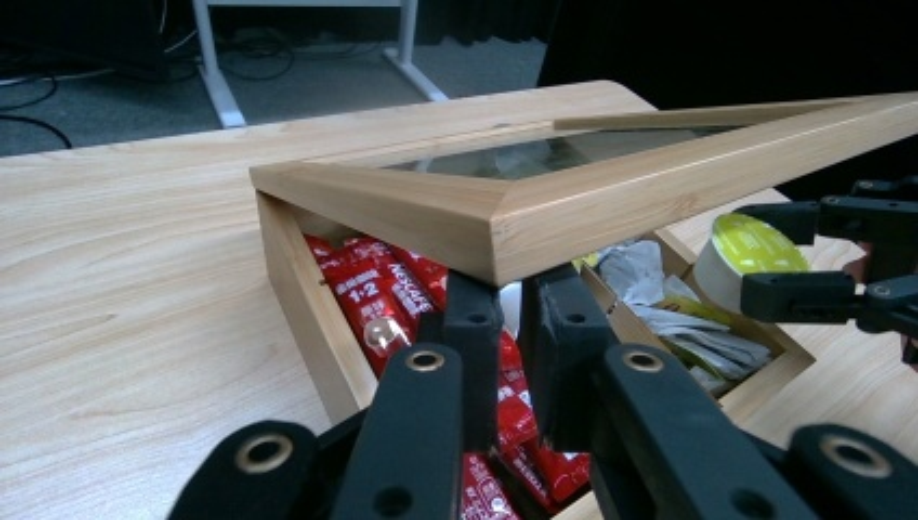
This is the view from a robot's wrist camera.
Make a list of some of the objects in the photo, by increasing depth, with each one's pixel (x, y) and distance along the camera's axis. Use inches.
- red snack packet: [564, 475], 7.4 in
- red snack packet: [516, 423], 7.5 in
- red snack packet: [518, 460], 7.6 in
- red snack packet: [516, 378], 8.2 in
- red snack packet: [362, 289], 8.7 in
- red snack packet: [412, 297], 9.1 in
- red snack packet: [434, 276], 9.3 in
- red snack packet: [323, 252], 9.8 in
- white metal stand: [221, 98], 59.1 in

